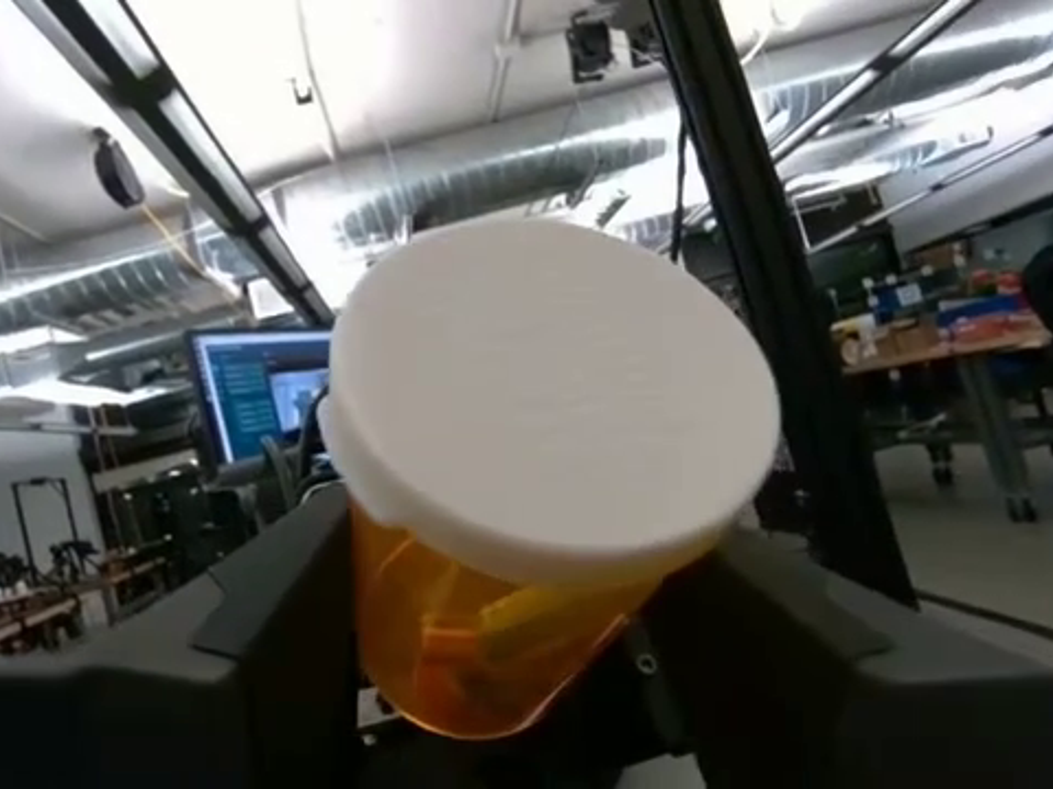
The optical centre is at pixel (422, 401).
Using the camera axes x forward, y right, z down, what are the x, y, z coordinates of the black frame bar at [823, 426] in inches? (17.6, 10.0, 0.6)
